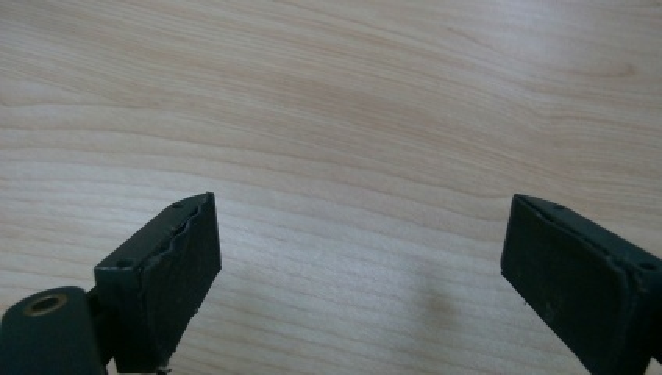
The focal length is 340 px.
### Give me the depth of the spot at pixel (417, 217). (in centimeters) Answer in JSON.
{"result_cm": 13.6}

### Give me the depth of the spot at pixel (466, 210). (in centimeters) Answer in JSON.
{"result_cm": 13.9}

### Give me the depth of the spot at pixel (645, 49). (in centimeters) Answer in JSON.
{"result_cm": 18.4}

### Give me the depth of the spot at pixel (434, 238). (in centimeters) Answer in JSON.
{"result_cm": 13.3}

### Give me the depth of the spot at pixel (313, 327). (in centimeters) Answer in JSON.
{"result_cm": 11.7}

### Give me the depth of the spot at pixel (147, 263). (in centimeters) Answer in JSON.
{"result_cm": 6.2}

